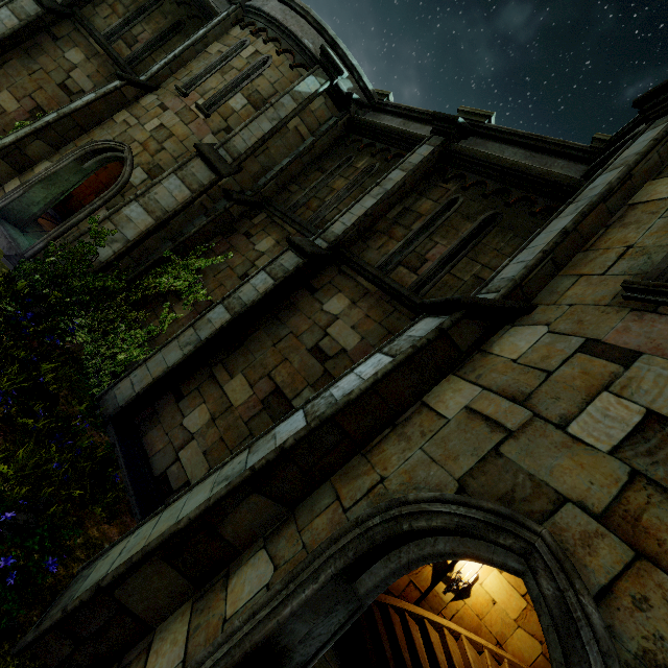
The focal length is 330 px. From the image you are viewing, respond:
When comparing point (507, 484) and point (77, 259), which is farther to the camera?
point (77, 259)

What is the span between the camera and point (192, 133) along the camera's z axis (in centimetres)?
927

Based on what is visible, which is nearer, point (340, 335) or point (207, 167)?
point (340, 335)

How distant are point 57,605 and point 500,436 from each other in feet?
14.8

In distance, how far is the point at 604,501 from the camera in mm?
2055

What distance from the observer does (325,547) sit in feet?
8.91

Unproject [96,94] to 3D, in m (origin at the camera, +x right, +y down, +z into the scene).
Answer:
(-6.76, -6.82, 9.51)

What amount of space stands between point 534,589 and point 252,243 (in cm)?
854

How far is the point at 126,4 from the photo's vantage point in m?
11.3

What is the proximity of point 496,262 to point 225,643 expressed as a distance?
648cm

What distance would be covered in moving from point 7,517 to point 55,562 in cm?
73

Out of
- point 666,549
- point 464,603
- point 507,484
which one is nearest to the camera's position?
point 666,549

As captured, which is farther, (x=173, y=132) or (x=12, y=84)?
(x=12, y=84)

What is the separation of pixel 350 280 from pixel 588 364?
16.2 ft

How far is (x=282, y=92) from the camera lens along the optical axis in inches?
364

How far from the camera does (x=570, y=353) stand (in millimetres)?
2936

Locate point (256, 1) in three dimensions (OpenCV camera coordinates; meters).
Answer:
(-2.34, -10.02, 10.06)

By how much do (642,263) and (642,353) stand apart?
1180 mm

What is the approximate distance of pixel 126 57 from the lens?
11.3 metres

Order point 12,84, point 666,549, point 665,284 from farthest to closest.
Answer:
point 12,84 > point 665,284 > point 666,549

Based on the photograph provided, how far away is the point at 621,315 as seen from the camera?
292 centimetres

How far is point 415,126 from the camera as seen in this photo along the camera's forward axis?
29.2 feet

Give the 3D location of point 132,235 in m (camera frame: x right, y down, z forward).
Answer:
(-4.99, -2.44, 8.25)
